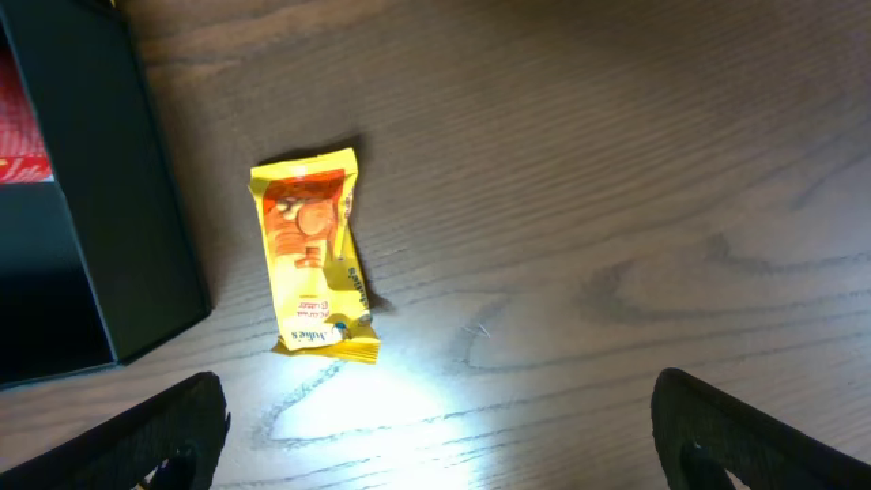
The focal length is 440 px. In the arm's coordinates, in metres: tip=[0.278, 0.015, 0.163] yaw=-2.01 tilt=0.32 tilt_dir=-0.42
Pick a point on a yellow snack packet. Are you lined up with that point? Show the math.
Yellow snack packet: at (301, 188)
Where the gripper would land: (434, 268)
Gap right in the picture ≈ -0.074 m
Gap up in the picture ≈ 0.048 m
Picture right, in the arm's axes = (cos(yaw), sin(yaw)) = (cos(-2.01), sin(-2.01)) = (-0.425, -0.905)
Picture up, in the arm's axes = (-sin(yaw), cos(yaw)) = (0.905, -0.425)
Move = gap right × picture right + gap up × picture up = -0.074 × (-0.425, -0.905) + 0.048 × (0.905, -0.425) = (0.075, 0.047) m
Target = tip + move = (0.278, 0.015) + (0.075, 0.047) = (0.353, 0.062) m
Length of the move = √(0.075² + 0.047²) = 0.089 m
Lined up (within 0.02 m)? 0.089 ≥ 0.02, so no
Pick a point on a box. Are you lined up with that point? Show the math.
Box: at (101, 279)
Where the gripper would land: (434, 268)
Gap right in the picture ≈ -0.149 m
Gap up in the picture ≈ 0.007 m (as if seen from straight overhead; perspective puts the point's pixel below the landing spot)
Picture right, in the arm's axes = (cos(yaw), sin(yaw)) = (cos(-2.01), sin(-2.01)) = (-0.425, -0.905)
Picture up, in the arm's axes = (-sin(yaw), cos(yaw)) = (0.905, -0.425)
Move = gap right × picture right + gap up × picture up = -0.149 × (-0.425, -0.905) + 0.007 × (0.905, -0.425) = (0.070, 0.132) m
Target = tip + move = (0.278, 0.015) + (0.070, 0.132) = (0.348, 0.147) m
Length of the move = √(0.070² + 0.132²) = 0.149 m
Lined up (within 0.02 m)? 0.149 ≥ 0.02, so no
